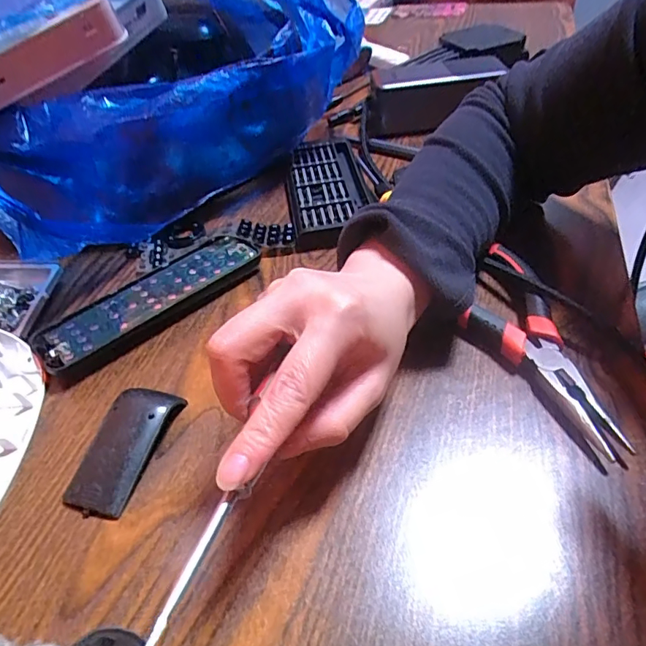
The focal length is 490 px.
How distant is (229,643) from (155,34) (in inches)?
17.19

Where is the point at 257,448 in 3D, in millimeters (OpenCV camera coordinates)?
(-23, 44, 172)

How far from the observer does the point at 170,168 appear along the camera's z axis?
392 mm

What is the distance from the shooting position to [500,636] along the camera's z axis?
0.612 feet

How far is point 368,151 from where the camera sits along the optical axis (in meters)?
0.464

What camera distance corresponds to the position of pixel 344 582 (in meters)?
0.205

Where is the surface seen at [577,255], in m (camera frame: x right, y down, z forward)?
(0.176, -0.047, 0.338)

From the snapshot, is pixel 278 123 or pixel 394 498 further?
pixel 278 123

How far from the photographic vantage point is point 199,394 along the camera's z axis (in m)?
0.283

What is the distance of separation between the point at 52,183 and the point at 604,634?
43.6cm

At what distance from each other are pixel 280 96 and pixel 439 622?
0.366m

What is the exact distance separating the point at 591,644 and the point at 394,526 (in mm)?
82

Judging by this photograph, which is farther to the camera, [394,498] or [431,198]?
[431,198]

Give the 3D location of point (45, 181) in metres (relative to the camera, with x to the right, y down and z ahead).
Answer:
(-0.215, -0.110, 0.379)

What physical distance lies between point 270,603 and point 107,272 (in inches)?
10.54

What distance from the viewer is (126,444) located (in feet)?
0.809

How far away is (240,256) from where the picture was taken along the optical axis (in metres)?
0.353

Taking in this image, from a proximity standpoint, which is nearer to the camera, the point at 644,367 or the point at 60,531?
the point at 60,531

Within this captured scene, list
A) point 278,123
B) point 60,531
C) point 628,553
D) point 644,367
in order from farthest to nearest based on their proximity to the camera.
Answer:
point 278,123 > point 644,367 > point 60,531 > point 628,553

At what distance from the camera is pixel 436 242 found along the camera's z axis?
0.264 meters

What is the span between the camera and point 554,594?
0.196 meters

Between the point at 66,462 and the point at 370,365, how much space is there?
16.9cm

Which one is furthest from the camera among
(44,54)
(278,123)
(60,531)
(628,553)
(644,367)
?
(278,123)
